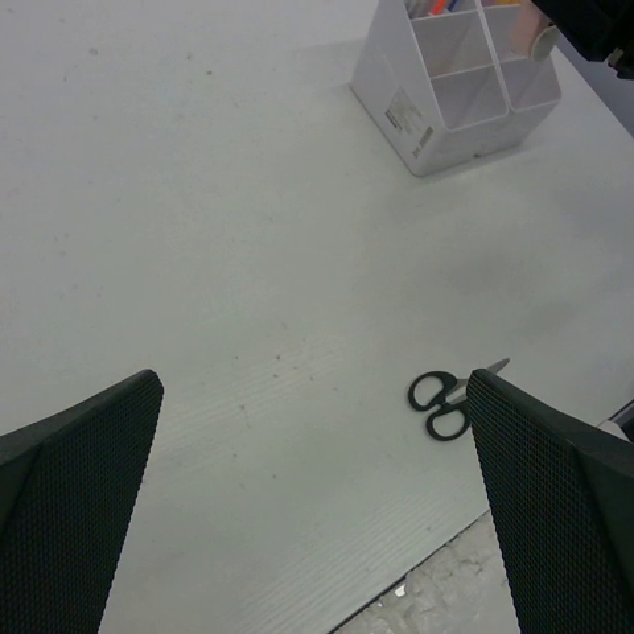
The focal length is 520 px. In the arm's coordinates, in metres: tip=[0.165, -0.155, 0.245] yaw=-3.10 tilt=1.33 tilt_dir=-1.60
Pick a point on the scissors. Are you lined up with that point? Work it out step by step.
Scissors: at (439, 403)
Where the gripper would land if lowered straight down: (222, 513)
Offset right in the image ≈ 0.172 m
Offset up in the image ≈ 0.094 m
Image right, in the arm's axes = (cos(yaw), sin(yaw)) = (cos(-3.10), sin(-3.10)) = (-0.999, -0.042)
Image up, in the arm's axes = (-sin(yaw), cos(yaw)) = (0.042, -0.999)
Move = offset right · image right + offset up · image up = 0.172 · (-0.999, -0.042) + 0.094 · (0.042, -0.999) = (-0.168, -0.101) m
Goal = tip + move = (0.165, -0.155) + (-0.168, -0.101) = (-0.003, -0.256) m
Distance to move = √((-0.168)² + (-0.101)²) = 0.196 m
Lined up (within 0.02 m)? 0.196 ≥ 0.02, so no
